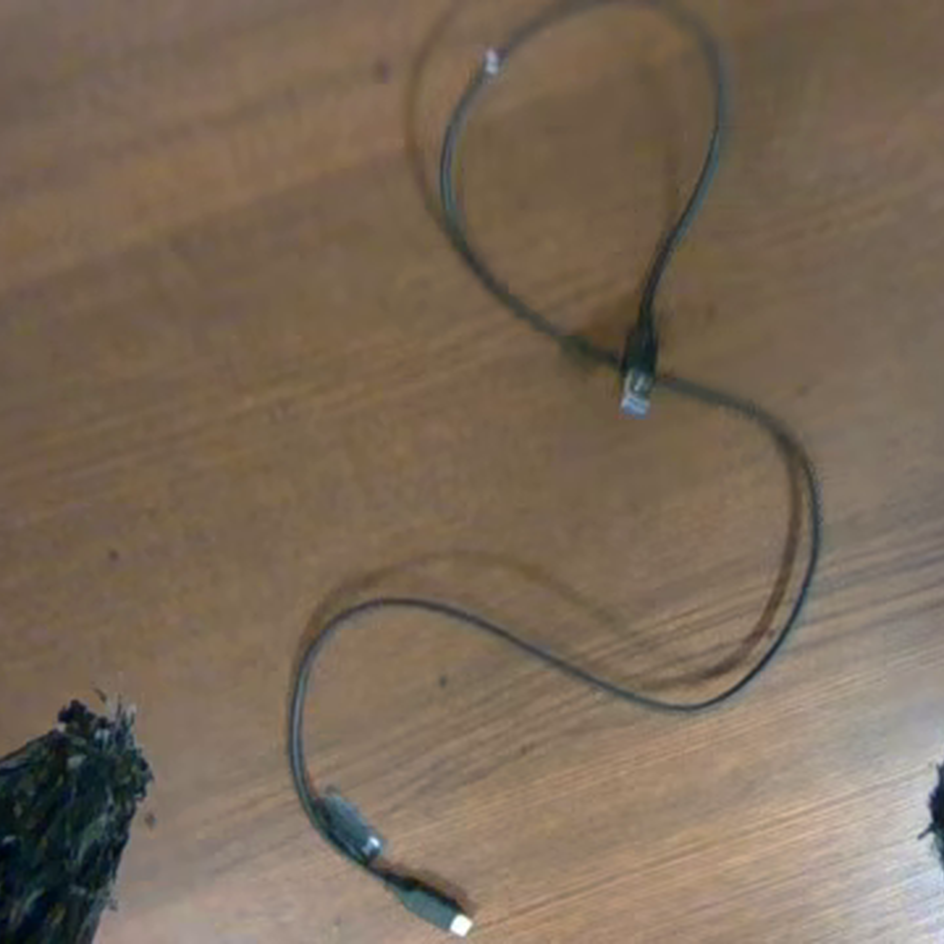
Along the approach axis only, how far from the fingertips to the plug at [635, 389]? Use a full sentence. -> The approach-axis offset between the TCP and the plug at [635, 389] is 280 mm.
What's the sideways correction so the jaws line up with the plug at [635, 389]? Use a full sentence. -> The left/right displacement of the plug at [635, 389] relative to the tool tip is 36 mm to the right.
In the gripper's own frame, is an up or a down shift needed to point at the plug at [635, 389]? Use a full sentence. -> For pointing at the plug at [635, 389], the required vertical shift in the gripper frame is down.
